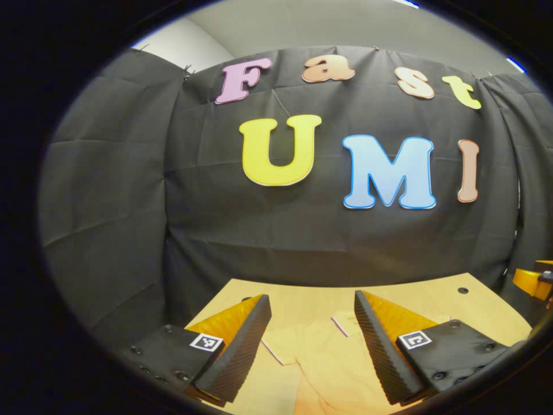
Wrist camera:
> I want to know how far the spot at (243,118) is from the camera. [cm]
80.5 cm
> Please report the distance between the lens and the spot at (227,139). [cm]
81.8 cm
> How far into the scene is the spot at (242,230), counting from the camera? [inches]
31.2 in
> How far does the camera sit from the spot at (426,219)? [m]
0.581 m
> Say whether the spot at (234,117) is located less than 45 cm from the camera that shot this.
no
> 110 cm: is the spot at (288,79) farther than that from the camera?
no
